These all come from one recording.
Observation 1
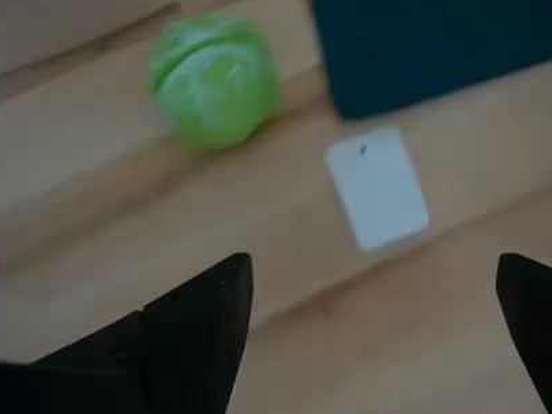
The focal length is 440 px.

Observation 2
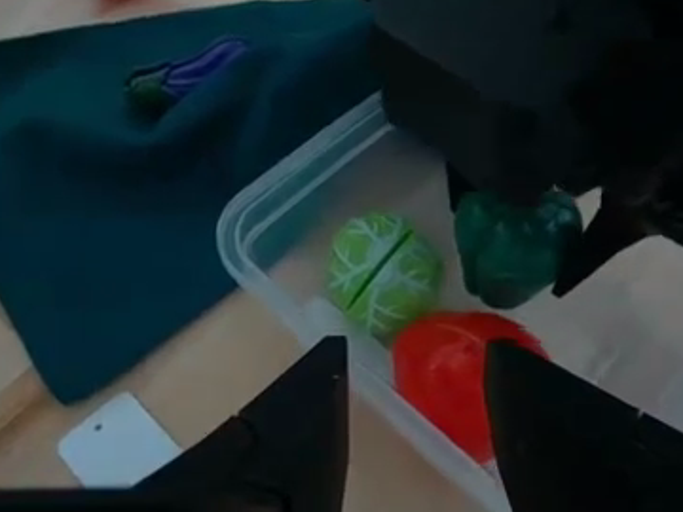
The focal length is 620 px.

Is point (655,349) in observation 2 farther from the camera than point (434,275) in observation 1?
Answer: Yes.
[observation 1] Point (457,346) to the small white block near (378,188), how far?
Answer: 7.9 centimeters.
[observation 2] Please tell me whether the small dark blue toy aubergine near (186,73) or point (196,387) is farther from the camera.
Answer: The small dark blue toy aubergine near (186,73).
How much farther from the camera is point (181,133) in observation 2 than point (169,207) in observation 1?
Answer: 9.9 centimeters.
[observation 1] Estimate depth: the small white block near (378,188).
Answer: 19.2 centimeters.
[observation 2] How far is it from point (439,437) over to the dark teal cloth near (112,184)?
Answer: 20.9 centimeters.
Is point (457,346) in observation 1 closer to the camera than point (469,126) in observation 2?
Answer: No.
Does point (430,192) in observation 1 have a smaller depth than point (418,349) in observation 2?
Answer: Yes.
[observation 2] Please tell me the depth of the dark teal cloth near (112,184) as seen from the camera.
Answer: 30.9 centimeters.
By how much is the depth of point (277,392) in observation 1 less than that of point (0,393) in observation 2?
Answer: 6.3 centimeters.
